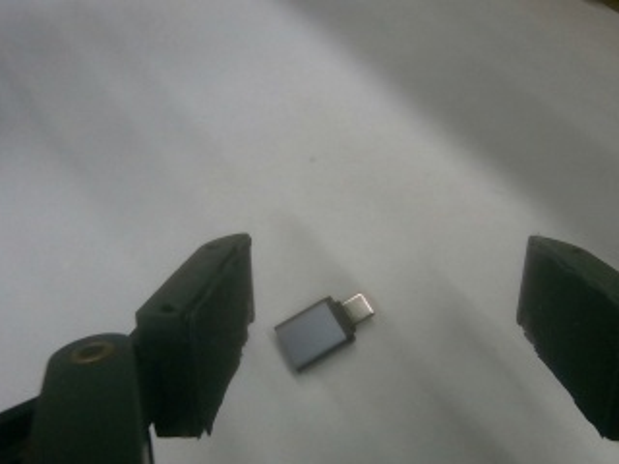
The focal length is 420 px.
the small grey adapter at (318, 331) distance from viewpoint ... 11.6cm
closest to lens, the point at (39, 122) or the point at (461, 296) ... The point at (461, 296)
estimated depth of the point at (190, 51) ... 17.0cm
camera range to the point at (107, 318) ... 13.1cm
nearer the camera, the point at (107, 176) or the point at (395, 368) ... The point at (395, 368)
